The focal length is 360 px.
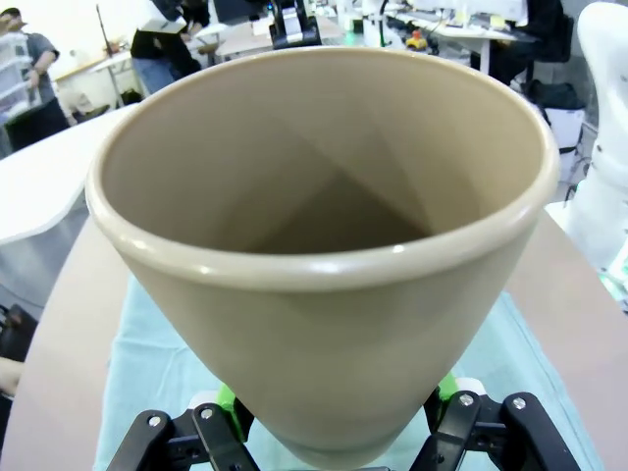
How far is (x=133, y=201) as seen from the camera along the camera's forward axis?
3.09 inches

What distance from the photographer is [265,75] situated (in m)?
0.102

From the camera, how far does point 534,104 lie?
61.20 inches

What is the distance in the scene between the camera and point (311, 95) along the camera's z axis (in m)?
0.108

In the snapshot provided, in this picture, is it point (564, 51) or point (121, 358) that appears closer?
point (121, 358)

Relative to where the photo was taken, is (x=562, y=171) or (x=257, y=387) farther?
(x=562, y=171)

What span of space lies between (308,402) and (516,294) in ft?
0.903

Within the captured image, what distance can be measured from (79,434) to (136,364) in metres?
0.086

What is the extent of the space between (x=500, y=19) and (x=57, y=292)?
2074 mm

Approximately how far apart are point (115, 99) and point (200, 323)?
387.0cm

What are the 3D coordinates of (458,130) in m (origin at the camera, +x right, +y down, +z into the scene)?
(0.043, -0.032, 0.095)

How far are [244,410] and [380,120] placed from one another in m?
0.108

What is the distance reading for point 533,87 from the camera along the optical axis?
1.524 m

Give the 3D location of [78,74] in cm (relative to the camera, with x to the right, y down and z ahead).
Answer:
(-240.7, -171.7, 282.0)

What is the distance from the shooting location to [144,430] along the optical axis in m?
0.086

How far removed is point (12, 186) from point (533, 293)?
3.756 feet

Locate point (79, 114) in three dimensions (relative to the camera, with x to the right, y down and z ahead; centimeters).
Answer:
(-230.4, -125.2, 284.2)

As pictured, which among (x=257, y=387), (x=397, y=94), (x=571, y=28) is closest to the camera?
(x=257, y=387)

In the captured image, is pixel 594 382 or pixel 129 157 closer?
pixel 129 157

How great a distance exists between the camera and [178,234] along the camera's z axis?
9.7 centimetres

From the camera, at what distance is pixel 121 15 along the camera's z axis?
268.8 cm

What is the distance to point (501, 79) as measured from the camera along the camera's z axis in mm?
1832

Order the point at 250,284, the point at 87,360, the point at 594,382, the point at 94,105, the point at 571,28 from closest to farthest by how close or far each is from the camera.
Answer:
the point at 250,284, the point at 594,382, the point at 87,360, the point at 571,28, the point at 94,105
